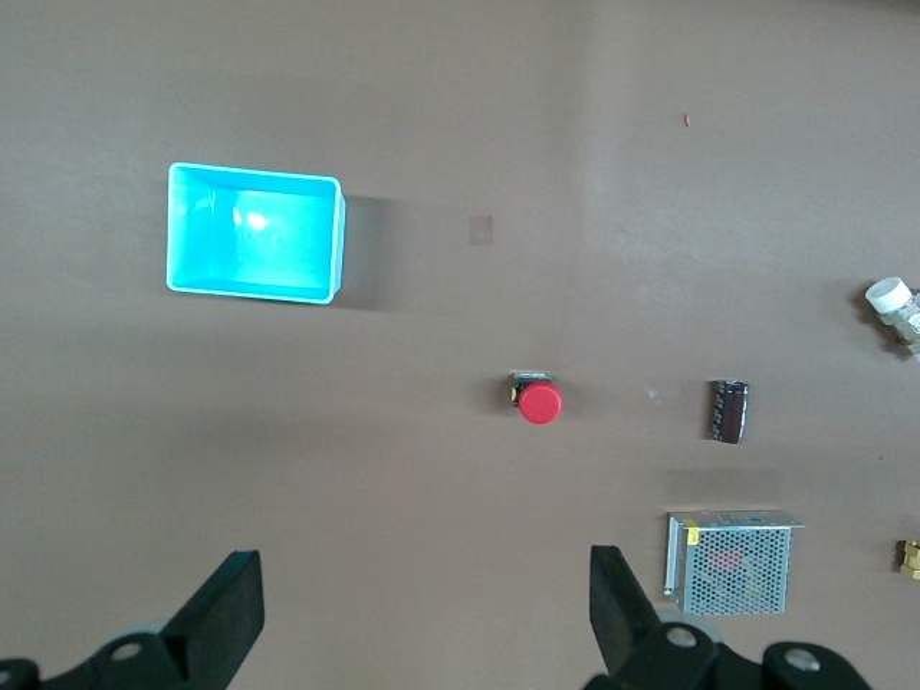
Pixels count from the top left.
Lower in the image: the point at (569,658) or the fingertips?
The point at (569,658) is lower in the image.
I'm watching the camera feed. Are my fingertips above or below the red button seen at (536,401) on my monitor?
In the picture, the fingertips are below the red button seen at (536,401).
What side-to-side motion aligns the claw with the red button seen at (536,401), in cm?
It's 7.5 cm right.
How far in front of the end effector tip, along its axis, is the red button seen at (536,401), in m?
It's 0.341 m.
